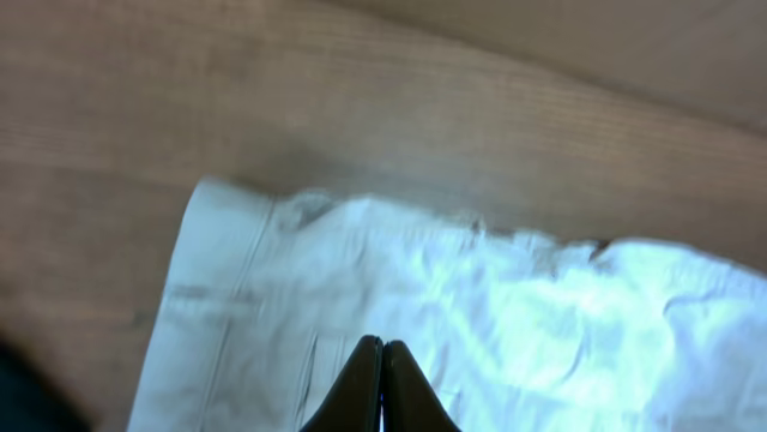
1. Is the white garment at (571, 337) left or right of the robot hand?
right
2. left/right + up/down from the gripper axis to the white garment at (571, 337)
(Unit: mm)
137 to the right; 132 down
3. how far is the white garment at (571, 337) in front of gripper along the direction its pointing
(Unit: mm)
146
